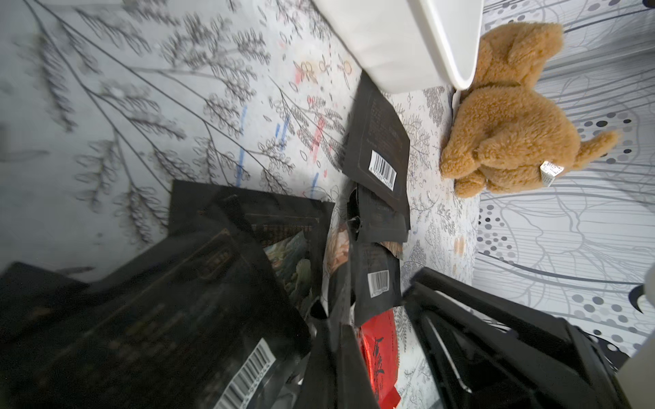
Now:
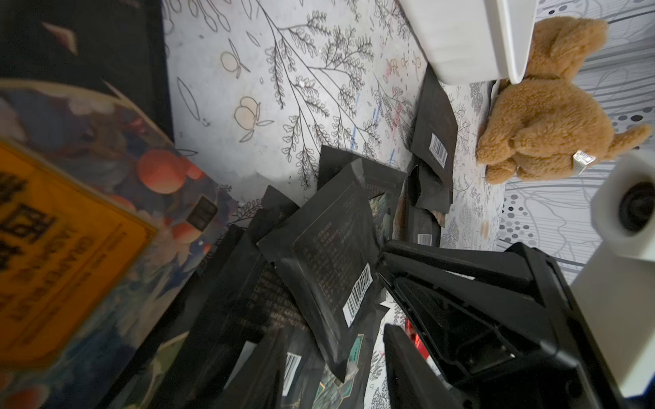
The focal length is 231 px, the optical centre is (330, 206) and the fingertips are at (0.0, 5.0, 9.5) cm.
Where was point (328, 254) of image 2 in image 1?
[153, 356]
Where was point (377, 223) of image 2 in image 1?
[285, 276]
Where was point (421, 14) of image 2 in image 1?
[333, 8]
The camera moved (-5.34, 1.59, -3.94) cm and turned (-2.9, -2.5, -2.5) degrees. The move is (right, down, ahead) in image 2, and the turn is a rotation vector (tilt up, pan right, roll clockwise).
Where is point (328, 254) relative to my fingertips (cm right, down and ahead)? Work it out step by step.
Match in image 1: (153, 356)
Lens distortion: small
Without the rotation = (153, 356) rotated by (2.9, 2.5, 2.5) degrees = (168, 328)
Shift in x = 168 − 328 = -160 px
Pixels from centre = 168 − 330 = -162 px
Depth = (focal length × move right − pixels from centre × move ahead) ÷ shift = (231 × (-5.34) − (-162) × (-3.94)) ÷ (-160) = (-1233.54 − 638.28) ÷ (-160) = -1871.82 ÷ (-160) = 11.7 cm
Right of the camera = (x − centre x) × depth ÷ focal length = (328 − 330) × 11.7 ÷ 231 = -0.1 cm
Down from the camera = (y − centre y) × depth ÷ focal length = (254 − 206) × 11.7 ÷ 231 = 2.4 cm
From the fingertips = (right, down, depth) − fingertips = (-0.1, 2.4, 11.7) − (0.0, 5.0, 9.5) = (-0.1, -2.6, 2.2) cm
Between the fingers? no
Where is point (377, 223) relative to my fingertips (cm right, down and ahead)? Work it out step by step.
Match in image 1: (285, 276)
Lens distortion: small
Without the rotation = (285, 276) rotated by (2.9, 2.5, 2.5) degrees = (293, 261)
Shift in x = 293 − 377 = -84 px
Pixels from centre = 293 − 330 = -37 px
Depth = (focal length × move right − pixels from centre × move ahead) ÷ shift = (231 × (-5.34) − (-37) × (-3.94)) ÷ (-84) = (-1233.54 − 145.78) ÷ (-84) = -1379.32 ÷ (-84) = 16.4 cm
Right of the camera = (x − centre x) × depth ÷ focal length = (377 − 330) × 16.4 ÷ 231 = 3.3 cm
Down from the camera = (y − centre y) × depth ÷ focal length = (223 − 206) × 16.4 ÷ 231 = 1.2 cm
From the fingertips = (right, down, depth) − fingertips = (3.3, 1.2, 16.4) − (0.0, 5.0, 9.5) = (3.3, -3.8, 6.9) cm
Between the fingers? no
